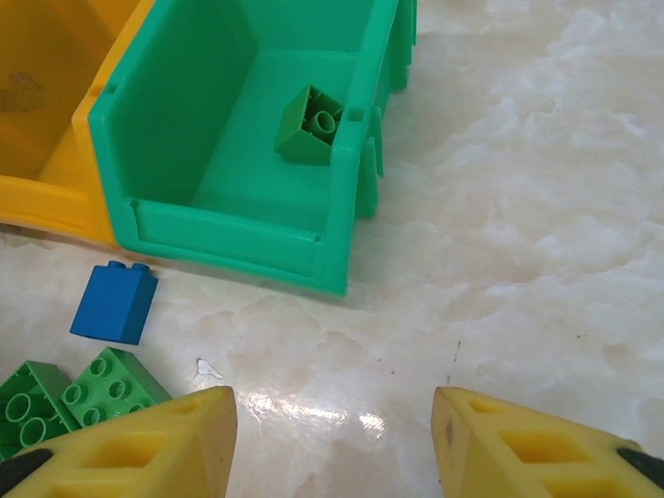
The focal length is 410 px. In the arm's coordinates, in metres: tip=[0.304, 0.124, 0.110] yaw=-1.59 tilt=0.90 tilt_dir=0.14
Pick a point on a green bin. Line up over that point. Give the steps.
Green bin: pixel (259, 157)
Spot straight below the gripper: (376, 423)
Gap right in the picture ≈ -0.063 m
Gap up in the picture ≈ 0.150 m
Picture right, in the arm's axes = (cos(yaw), sin(yaw)) = (cos(-1.59), sin(-1.59)) = (-0.019, -1.000)
Picture up, in the arm's axes = (-sin(yaw), cos(yaw)) = (1.000, -0.019)
Move = gap right × picture right + gap up × picture up = -0.063 × (-0.019, -1.000) + 0.150 × (1.000, -0.019) = (0.151, 0.060) m
New position = tip + move = (0.304, 0.124) + (0.151, 0.060) = (0.455, 0.184) m
Distance to move = √(0.151² + 0.060²) = 0.162 m
Lined up already (within 0.02 m)? 0.162 ≥ 0.02, so no
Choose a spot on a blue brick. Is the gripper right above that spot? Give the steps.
Blue brick: pixel (114, 300)
Spot straight below the gripper: (376, 423)
Gap right in the picture ≈ -0.133 m
Gap up in the picture ≈ 0.060 m
Picture right, in the arm's axes = (cos(yaw), sin(yaw)) = (cos(-1.59), sin(-1.59)) = (-0.019, -1.000)
Picture up, in the arm's axes = (-sin(yaw), cos(yaw)) = (1.000, -0.019)
Move = gap right × picture right + gap up × picture up = -0.133 × (-0.019, -1.000) + 0.060 × (1.000, -0.019) = (0.063, 0.132) m
New position = tip + move = (0.304, 0.124) + (0.063, 0.132) = (0.367, 0.256) m
Distance to move = √(0.063² + 0.132²) = 0.146 m
Lined up (within 0.02 m)? 0.146 ≥ 0.02, so no
